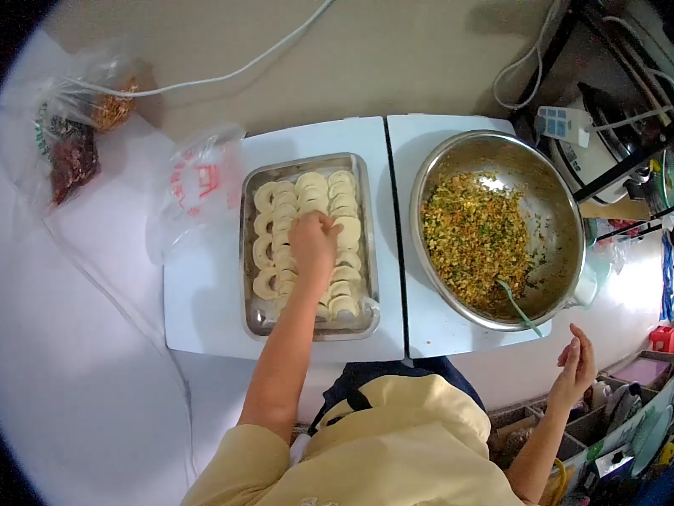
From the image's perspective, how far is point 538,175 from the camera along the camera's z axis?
43.5cm

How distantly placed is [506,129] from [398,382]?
617mm

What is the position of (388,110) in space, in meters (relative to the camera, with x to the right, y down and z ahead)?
(0.128, -0.370, 0.589)

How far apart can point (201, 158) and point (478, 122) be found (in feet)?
2.269

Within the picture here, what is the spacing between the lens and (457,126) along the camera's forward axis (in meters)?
0.501

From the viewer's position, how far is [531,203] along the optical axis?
43.9cm

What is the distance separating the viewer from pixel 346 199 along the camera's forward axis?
50.3 centimetres

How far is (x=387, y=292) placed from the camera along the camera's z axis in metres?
0.494

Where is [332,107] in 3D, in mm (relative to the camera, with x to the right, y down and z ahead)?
(-17, -383, 604)

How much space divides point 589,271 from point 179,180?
6.295 ft

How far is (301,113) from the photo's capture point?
23.91 inches

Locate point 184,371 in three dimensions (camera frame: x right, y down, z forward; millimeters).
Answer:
(-422, 314, 560)

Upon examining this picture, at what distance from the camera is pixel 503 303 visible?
409 millimetres

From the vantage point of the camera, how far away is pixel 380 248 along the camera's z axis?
49.8 cm

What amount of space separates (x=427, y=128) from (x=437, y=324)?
1.390ft

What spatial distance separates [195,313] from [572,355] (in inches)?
29.76

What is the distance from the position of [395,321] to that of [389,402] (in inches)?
6.74

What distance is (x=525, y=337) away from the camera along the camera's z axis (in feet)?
1.315
